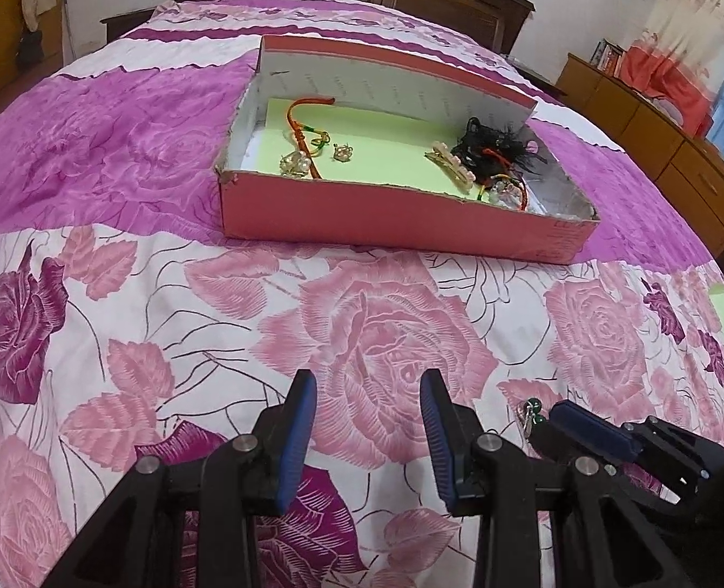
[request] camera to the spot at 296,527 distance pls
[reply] 0.099m
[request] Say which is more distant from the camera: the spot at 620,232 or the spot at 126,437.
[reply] the spot at 620,232
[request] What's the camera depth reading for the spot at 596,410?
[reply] 0.162m
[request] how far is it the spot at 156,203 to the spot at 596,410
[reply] 0.305m
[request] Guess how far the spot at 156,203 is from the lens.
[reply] 0.172m
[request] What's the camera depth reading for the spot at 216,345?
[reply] 0.135m
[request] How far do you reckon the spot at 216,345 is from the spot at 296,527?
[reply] 0.083m
